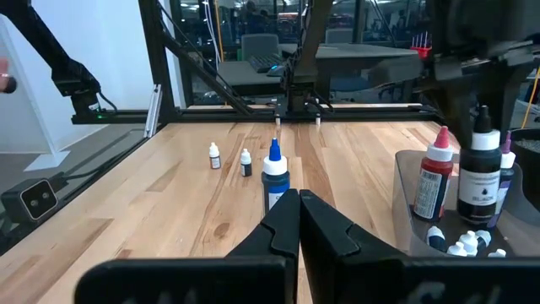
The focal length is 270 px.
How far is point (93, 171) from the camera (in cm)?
50.5
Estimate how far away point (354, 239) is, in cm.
6.5
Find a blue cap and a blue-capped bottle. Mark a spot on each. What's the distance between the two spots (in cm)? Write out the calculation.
Blue cap: pixel (274, 157), depth ≈ 31.3 cm
Blue-capped bottle: pixel (274, 176), depth ≈ 31.4 cm
Gap in the image plane ≈ 2.2 cm
Depth gap = 31.4 - 31.3 = 0.1 cm
Distance = √(gap in the image plane² + depth gap²) = √(2.2² + 0.1²) = 2.2 cm
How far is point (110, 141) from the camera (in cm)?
73.4
